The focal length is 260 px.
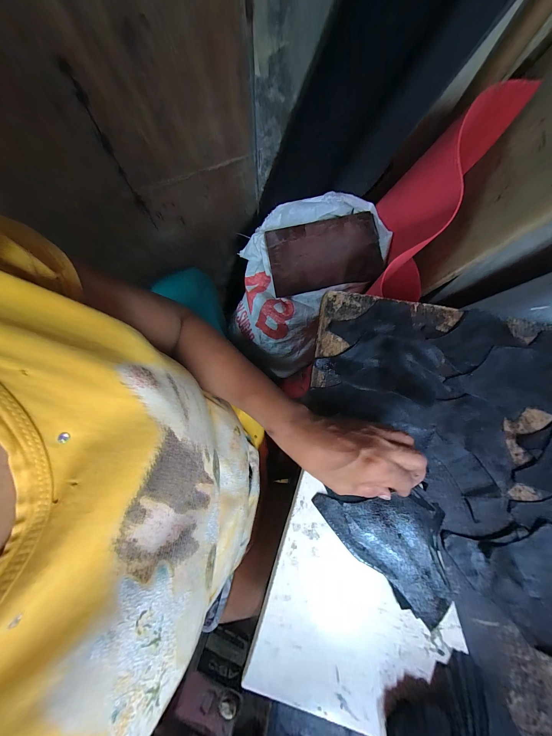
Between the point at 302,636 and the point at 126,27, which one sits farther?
the point at 126,27

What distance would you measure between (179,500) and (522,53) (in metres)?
0.86

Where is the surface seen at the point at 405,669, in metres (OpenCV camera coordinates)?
(0.122, 0.283, 0.241)

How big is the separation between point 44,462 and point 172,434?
69 mm

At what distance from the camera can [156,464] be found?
17.2cm

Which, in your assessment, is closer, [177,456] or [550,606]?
[177,456]

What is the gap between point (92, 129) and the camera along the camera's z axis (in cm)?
50.9

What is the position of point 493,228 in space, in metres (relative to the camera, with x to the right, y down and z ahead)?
(0.365, -0.234, 0.432)

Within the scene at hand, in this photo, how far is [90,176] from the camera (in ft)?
1.87

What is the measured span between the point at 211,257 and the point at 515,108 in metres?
0.87

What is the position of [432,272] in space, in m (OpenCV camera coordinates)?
(0.326, -0.199, 0.534)

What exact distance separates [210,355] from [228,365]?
0.02 meters

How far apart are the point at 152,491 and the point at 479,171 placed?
737 mm

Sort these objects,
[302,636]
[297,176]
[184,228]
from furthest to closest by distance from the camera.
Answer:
[184,228]
[297,176]
[302,636]

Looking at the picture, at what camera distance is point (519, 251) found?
0.49 meters

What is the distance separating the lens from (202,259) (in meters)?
1.00

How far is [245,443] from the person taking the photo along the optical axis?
0.31 meters

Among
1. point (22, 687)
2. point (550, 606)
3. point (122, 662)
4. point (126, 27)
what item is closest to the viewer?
point (22, 687)

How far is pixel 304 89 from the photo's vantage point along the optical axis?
0.56m

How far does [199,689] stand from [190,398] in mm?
957

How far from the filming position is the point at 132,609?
141mm

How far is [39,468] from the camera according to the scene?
141mm

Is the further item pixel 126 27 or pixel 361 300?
pixel 126 27
